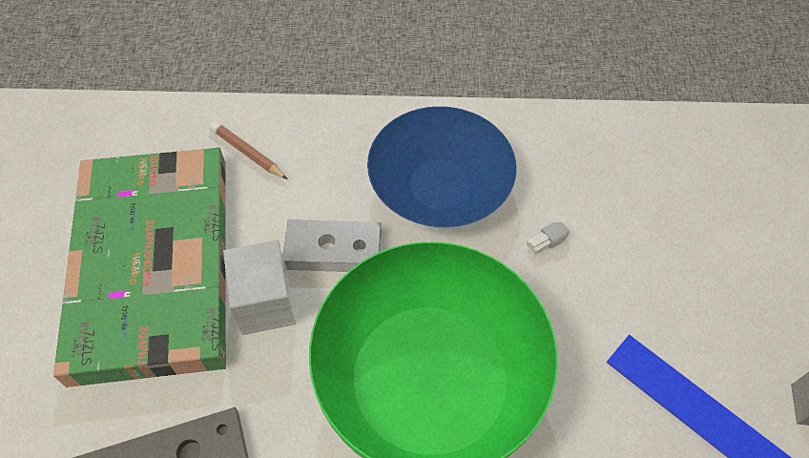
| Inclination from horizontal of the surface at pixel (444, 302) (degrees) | 42 |
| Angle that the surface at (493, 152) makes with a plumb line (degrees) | 49 |
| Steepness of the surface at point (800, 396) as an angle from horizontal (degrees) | 90 |
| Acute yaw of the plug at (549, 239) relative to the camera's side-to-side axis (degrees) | 32 |
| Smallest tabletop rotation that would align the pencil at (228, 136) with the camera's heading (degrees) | 51 |
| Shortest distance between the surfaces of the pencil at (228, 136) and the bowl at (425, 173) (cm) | 7 |
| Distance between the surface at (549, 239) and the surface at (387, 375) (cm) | 17 |
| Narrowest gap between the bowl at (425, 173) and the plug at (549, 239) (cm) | 4 |
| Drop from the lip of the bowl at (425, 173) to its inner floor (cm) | 3 |
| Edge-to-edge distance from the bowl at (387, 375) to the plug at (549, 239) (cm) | 6 |
